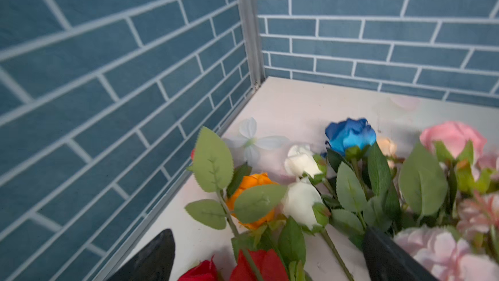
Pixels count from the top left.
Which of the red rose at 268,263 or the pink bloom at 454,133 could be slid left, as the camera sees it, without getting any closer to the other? The red rose
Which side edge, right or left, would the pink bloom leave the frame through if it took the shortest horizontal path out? Right
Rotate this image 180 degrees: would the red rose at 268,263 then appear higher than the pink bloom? Yes
